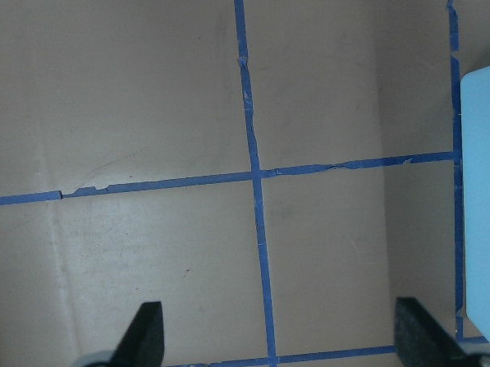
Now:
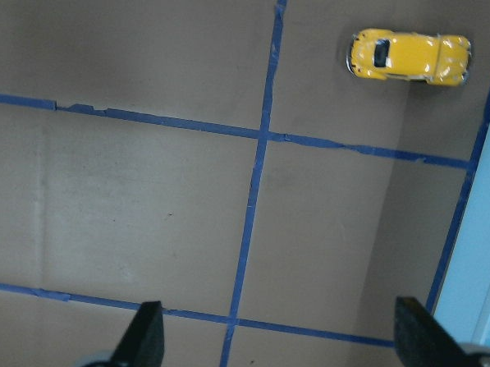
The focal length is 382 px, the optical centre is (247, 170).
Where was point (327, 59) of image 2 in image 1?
[296, 92]
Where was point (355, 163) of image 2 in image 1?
[348, 179]
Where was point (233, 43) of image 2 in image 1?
[208, 99]
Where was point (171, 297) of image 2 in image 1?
[208, 351]
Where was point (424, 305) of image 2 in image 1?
[454, 299]
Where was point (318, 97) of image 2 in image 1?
[296, 128]
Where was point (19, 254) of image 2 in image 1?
[54, 343]
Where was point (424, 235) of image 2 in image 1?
[433, 230]
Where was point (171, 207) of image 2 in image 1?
[187, 263]
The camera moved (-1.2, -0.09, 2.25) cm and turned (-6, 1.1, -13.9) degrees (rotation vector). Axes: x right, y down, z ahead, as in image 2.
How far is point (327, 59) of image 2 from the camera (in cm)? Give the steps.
In image 1: (296, 92)
Lens distortion: small
With the camera's turn undone = (296, 92) rotated by (6, -1.1, 13.9) degrees = (312, 64)
Shift in x = 312 - 327 = -15 px
Pixels from centre = 312 - 247 = 65 px
Depth = (focal length * move right - pixels from centre * move ahead) / shift = (382 * (-1.2) - 65 * 2.25) / (-15) = (-458.4 - 146.25) / (-15) = -604.65 / (-15) = 40.3 cm
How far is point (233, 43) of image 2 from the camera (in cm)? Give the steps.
In image 1: (208, 99)
Lens distortion: small
With the camera's turn undone = (208, 99) rotated by (6, -1.1, 13.9) degrees = (223, 48)
Shift in x = 223 - 233 = -10 px
Pixels from centre = 223 - 247 = -24 px
Depth = (focal length * move right - pixels from centre * move ahead) / shift = (382 * (-1.2) - (-24) * 2.25) / (-10) = (-458.4 - (-54)) / (-10) = -404.4 / (-10) = 40.4 cm
